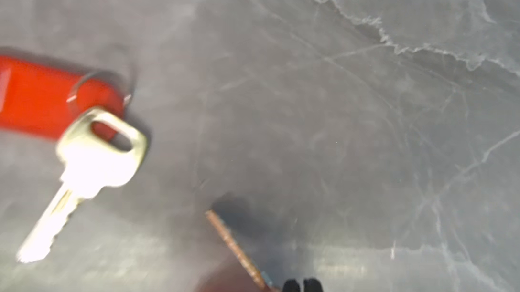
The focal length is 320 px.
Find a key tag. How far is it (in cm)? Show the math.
Position in the image: (24, 96)
Edge pixels: (34, 135), (47, 66)
Apparent span = sqrt((47 - 34)**2 + (135 - 66)**2) = 70 px
Physical span ~ 2.2 cm
Depth = focal length * physical span / apparent span = 320 * 2.2 / 70 = 10.1 cm
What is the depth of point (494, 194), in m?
0.142
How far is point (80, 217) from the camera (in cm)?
11.1
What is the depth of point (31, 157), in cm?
10.8
